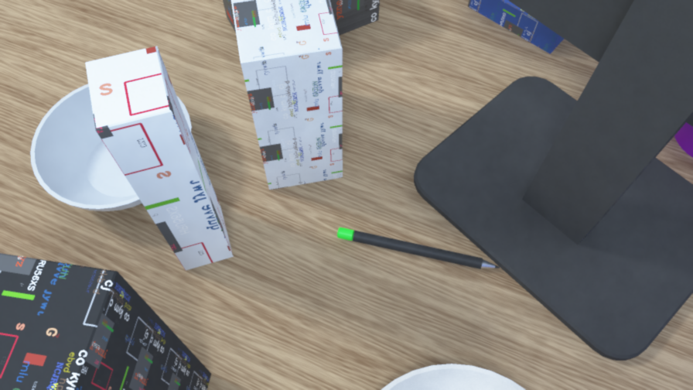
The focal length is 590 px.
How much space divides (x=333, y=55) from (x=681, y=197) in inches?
12.38

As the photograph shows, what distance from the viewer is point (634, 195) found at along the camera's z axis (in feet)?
1.58

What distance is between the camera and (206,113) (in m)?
0.53

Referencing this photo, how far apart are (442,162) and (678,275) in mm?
198

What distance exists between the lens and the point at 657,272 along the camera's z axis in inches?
17.74

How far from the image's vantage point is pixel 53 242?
471 mm

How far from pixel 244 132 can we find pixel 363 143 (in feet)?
0.34

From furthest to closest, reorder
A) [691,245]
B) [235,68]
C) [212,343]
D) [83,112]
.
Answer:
[235,68], [83,112], [691,245], [212,343]

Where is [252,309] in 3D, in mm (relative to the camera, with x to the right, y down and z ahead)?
(-70, 86, 446)

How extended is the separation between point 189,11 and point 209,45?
0.167 ft

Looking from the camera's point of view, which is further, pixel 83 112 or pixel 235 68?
pixel 235 68

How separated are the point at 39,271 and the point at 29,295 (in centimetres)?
1.0

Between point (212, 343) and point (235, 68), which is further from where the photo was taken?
point (235, 68)

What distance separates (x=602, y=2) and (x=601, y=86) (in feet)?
0.16

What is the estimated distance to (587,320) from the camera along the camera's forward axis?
43.3cm

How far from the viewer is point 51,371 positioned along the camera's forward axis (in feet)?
0.74

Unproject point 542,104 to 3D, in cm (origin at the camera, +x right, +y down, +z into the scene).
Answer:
(17.3, -8.0, 52.5)

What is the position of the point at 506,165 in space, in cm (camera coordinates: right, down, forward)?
(13.3, -2.4, 49.5)

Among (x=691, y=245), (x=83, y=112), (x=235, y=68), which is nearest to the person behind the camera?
(x=691, y=245)

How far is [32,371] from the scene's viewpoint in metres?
0.23

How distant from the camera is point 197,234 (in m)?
0.42

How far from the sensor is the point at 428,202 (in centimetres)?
48.5

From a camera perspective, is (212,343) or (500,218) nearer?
(212,343)
